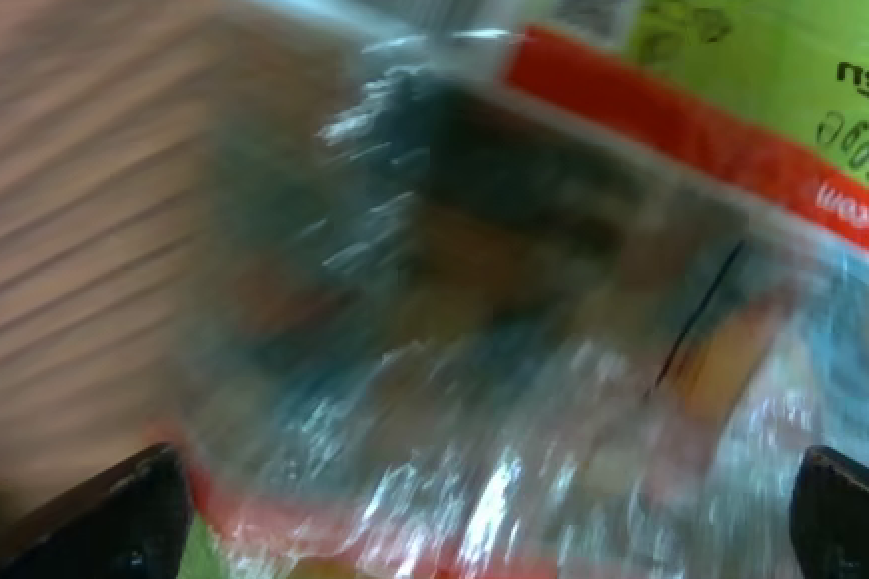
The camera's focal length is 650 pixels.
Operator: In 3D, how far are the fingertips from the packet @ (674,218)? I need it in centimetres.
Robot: I estimate 5.0 cm.
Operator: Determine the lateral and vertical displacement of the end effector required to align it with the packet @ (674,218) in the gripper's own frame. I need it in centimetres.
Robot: Go 3.0 cm to the right and 3.2 cm up.
